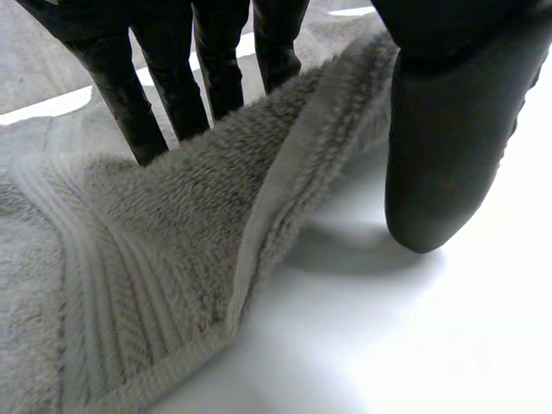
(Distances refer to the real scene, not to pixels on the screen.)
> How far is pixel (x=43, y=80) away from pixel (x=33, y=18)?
8.9 cm
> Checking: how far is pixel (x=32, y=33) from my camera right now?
51.9 cm
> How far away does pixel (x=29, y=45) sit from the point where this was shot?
52.0 cm
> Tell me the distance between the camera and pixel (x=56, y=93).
56.0 cm
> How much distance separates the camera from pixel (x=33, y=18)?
51.5 cm
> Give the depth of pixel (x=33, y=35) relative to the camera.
52.0 cm
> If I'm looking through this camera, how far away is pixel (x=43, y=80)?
54.4 cm
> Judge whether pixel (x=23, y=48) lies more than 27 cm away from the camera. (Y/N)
Y
